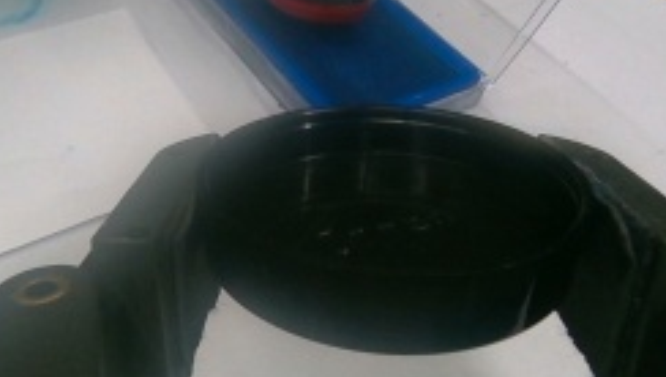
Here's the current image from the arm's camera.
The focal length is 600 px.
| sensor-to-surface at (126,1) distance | 10.9 in |
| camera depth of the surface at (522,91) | 11.5 in |
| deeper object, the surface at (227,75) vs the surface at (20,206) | the surface at (227,75) |
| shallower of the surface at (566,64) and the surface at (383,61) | the surface at (383,61) |
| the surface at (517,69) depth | 12.0 in |
